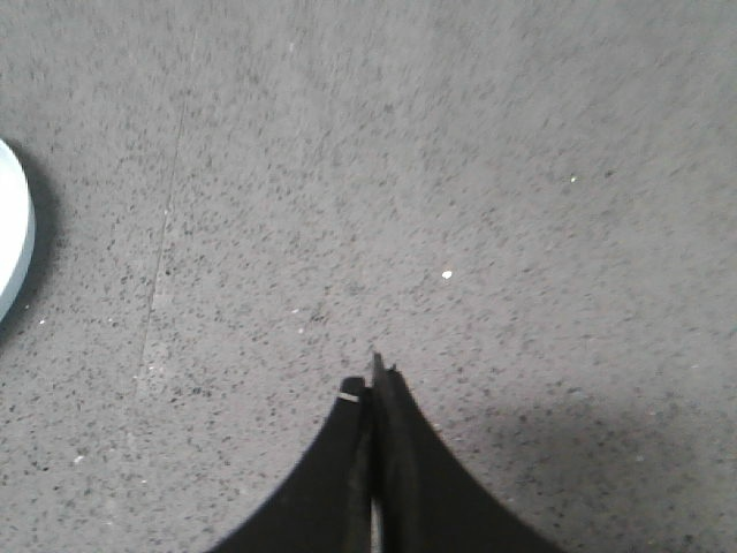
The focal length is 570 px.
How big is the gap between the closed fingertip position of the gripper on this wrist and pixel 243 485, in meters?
0.149

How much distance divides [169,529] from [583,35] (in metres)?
0.343

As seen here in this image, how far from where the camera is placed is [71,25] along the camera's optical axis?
38.4cm

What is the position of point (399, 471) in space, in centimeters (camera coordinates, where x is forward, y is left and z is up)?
(7.9, -0.5, -2.9)

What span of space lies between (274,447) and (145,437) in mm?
58

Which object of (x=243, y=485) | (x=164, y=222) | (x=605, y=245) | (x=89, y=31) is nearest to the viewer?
(x=243, y=485)

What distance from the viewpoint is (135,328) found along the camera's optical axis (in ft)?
0.912

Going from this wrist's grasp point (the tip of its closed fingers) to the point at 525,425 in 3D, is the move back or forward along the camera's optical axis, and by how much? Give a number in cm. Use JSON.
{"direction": "forward", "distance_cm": 12.7}

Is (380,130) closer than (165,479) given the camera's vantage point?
No

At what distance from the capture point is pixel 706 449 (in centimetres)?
23.4

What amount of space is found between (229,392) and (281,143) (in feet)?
0.472

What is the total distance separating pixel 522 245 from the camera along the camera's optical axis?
0.283 meters

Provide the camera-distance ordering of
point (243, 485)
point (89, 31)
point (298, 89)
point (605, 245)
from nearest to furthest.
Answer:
point (243, 485)
point (605, 245)
point (298, 89)
point (89, 31)

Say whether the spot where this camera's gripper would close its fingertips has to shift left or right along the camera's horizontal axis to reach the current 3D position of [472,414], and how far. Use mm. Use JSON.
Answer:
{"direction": "right", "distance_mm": 44}

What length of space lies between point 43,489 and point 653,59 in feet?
1.259

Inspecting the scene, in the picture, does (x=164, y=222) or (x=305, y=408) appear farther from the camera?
(x=164, y=222)

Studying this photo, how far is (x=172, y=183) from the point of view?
1.042ft

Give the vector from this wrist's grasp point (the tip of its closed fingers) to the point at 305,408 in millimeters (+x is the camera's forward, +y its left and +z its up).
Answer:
(137, 29, -33)

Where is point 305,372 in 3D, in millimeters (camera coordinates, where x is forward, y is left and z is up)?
(261, 27, -50)

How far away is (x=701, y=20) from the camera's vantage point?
1.125 feet

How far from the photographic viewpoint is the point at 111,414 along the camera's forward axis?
25.9 centimetres

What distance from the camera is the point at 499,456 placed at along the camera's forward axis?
23.8cm

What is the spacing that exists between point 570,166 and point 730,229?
0.081 meters

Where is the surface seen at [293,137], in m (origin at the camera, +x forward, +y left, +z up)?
(0.327, 0.041, 0.072)

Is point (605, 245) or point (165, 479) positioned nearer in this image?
point (165, 479)

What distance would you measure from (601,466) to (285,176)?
208 millimetres

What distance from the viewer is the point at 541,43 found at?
0.344 m
